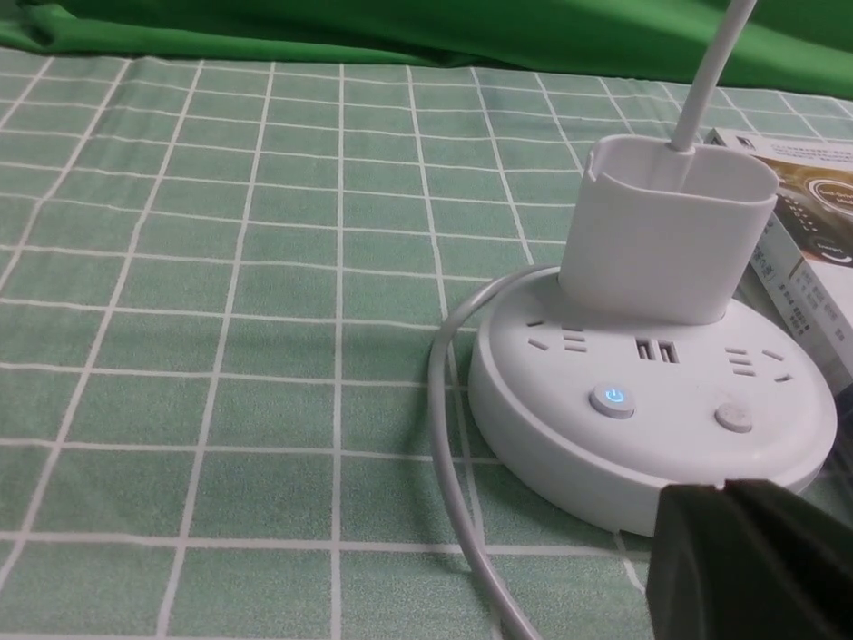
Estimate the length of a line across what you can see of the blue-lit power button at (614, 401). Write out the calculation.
Real size ≈ 1.6 cm
Endpoints: (591, 390), (633, 411)
Size in the image = √((633 - 591)² + (411 - 390)²) = 47 px
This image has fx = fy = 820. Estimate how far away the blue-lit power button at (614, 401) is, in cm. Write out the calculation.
Distance = focal length × real size / size in the image = 820 × 1.6 / 47 = 27.9 cm
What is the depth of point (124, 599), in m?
0.25
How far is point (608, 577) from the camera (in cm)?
26.8
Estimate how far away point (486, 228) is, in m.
0.44
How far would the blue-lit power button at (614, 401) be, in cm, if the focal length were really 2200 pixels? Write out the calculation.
Distance = focal length × real size / size in the image = 2200 × 1.6 / 47 = 74.9 cm
